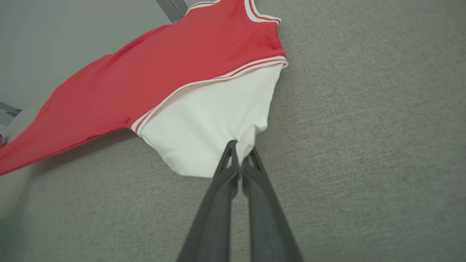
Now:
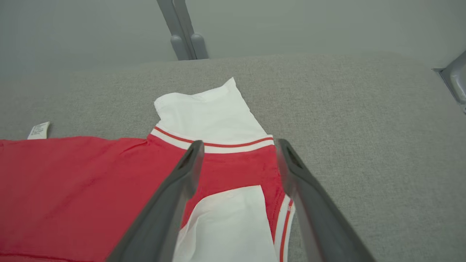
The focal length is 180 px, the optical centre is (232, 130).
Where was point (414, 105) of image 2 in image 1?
out of view
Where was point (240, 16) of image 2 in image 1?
out of view
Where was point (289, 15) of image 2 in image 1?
out of view
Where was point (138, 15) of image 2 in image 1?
[137, 11]
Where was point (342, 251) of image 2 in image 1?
on the gripper
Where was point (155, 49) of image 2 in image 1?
hidden
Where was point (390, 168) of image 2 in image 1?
[423, 30]
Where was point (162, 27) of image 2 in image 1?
[161, 16]
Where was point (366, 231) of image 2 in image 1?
[407, 100]
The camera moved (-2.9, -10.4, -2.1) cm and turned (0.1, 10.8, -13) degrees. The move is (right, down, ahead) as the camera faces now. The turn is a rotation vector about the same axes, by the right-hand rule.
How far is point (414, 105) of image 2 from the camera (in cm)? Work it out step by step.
In image 1: out of view, so can't triangulate
Estimated depth ≈ 26.3 cm
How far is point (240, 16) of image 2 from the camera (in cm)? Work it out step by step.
In image 1: out of view, so can't triangulate
Estimated depth ≈ 51.0 cm
